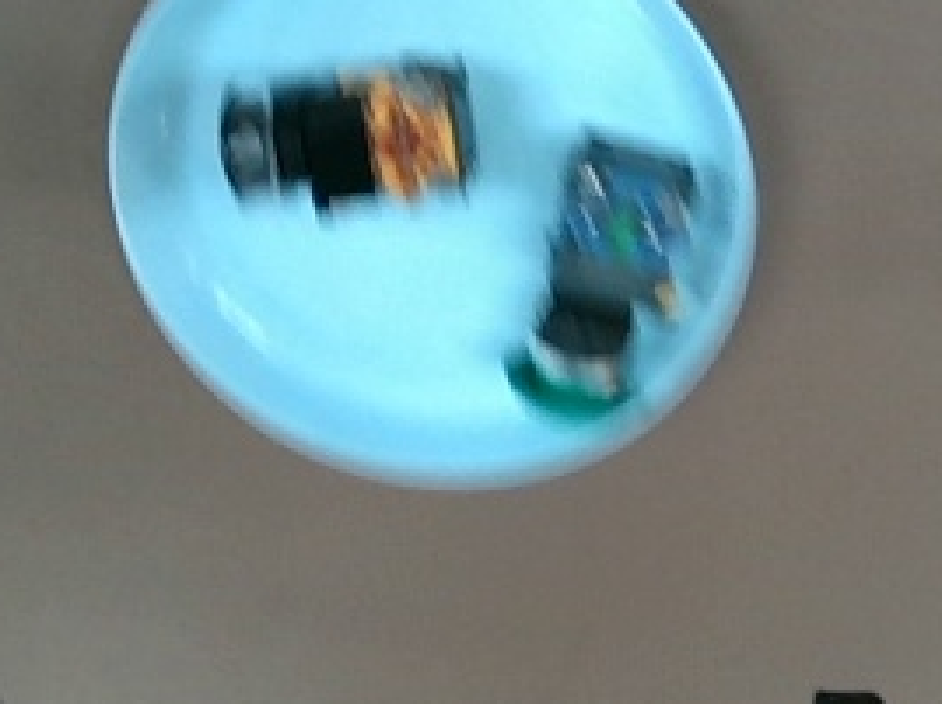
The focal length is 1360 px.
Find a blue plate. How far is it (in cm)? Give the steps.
Pixel: (358, 327)
Opposite edges: (110, 180), (754, 180)
Size in the image = 754 - 110 = 644 px
Physical size ~ 18.4 cm
Distance = focal length * physical size / size in the image = 1360 * 18.4 / 644 = 38.9 cm
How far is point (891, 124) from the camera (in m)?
0.379
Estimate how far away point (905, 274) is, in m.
0.396
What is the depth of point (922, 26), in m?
0.367
